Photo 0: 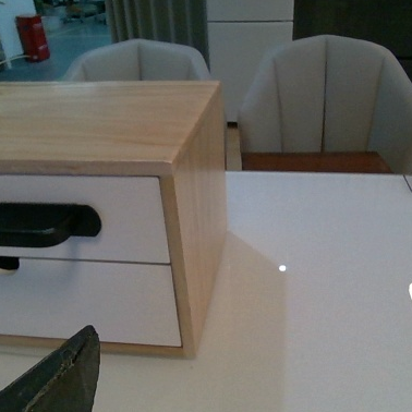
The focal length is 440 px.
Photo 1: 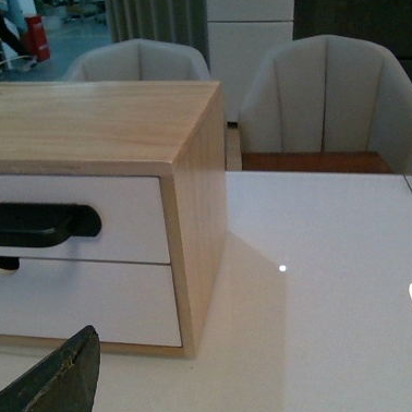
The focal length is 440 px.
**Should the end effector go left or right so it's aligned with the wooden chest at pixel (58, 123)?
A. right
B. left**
B. left

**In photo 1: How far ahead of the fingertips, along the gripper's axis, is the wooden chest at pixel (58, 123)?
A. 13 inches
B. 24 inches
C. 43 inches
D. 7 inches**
A. 13 inches

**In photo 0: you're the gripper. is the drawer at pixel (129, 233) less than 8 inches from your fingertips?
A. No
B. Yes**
A. No

